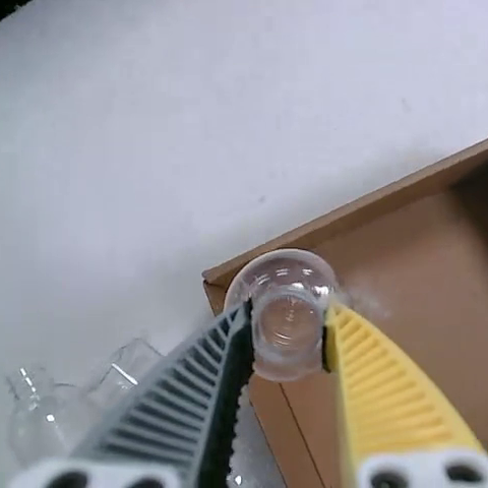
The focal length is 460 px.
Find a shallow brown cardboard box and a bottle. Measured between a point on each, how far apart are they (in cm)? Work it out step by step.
Shallow brown cardboard box: at (471, 258), depth ≈ 24.4 cm
Bottle: at (52, 416), depth ≈ 25.1 cm
Gap in the image plane ≈ 24.1 cm
Depth gap = 25.1 - 24.4 = 0.7 cm
Distance = √(gap in the image plane² + depth gap²) = √(24.1² + 0.7²) = 24.1 cm
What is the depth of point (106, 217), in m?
0.27
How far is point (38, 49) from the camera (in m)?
0.28
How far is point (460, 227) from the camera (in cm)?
24.6
